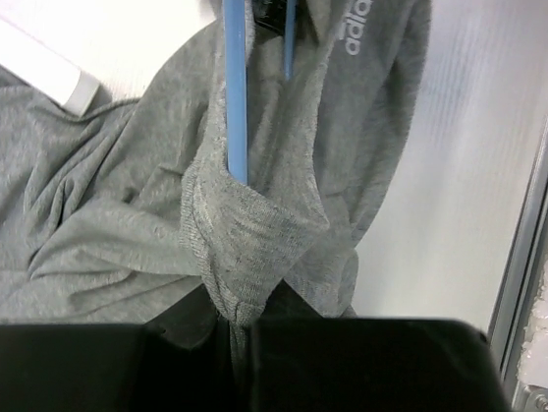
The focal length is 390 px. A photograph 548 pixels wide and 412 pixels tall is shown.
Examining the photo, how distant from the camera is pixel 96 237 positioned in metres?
0.249

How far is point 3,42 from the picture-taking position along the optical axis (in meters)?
0.273

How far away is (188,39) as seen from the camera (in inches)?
11.00

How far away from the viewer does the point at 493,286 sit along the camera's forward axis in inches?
10.56

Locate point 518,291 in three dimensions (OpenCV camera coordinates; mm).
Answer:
(168, 59, 266)

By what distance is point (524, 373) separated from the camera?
0.261 metres

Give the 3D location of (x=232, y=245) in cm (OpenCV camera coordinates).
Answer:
(-0.9, 0.9, 8.7)

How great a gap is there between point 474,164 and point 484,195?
0.022 metres

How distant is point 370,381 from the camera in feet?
0.102

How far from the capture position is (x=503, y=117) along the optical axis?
0.865 ft

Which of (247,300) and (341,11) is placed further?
(341,11)

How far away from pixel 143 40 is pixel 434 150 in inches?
8.84

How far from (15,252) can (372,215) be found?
0.269 m

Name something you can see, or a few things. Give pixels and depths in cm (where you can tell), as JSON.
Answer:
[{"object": "light-blue wire hanger", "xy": [234, 93]}, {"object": "t-shirt", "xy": [93, 221], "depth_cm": 24.8}]

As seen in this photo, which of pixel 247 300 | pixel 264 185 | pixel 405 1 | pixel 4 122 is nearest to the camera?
pixel 247 300

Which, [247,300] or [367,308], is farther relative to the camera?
[367,308]

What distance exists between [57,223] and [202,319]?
240 millimetres

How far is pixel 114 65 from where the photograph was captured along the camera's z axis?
28.6cm
